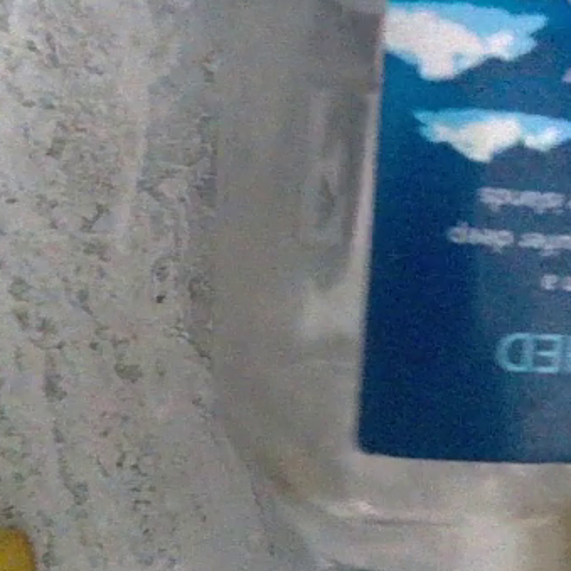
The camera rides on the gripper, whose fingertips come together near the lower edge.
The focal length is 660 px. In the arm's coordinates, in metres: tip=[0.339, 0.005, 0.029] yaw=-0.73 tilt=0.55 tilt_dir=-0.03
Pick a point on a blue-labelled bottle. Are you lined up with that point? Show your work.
Blue-labelled bottle: at (504, 154)
Spot straight below the gripper: (295, 559)
Offset right in the image ≈ 0.001 m
Offset up in the image ≈ 0.051 m
Image right, in the arm's axes = (cos(yaw), sin(yaw)) = (cos(-0.73), sin(-0.73)) = (0.745, -0.667)
Image up, in the arm's axes = (-sin(yaw), cos(yaw)) = (0.667, 0.745)
Move = offset right × image right + offset up × image up = 0.001 × (0.745, -0.667) + 0.051 × (0.667, 0.745) = (0.035, 0.037) m
Target = tip + move = (0.339, 0.005) + (0.035, 0.037) = (0.374, 0.042) m
Length of the move = √(0.035² + 0.037²) = 0.051 m
Lined up (within 0.02 m)? 0.051 ≥ 0.02, so no
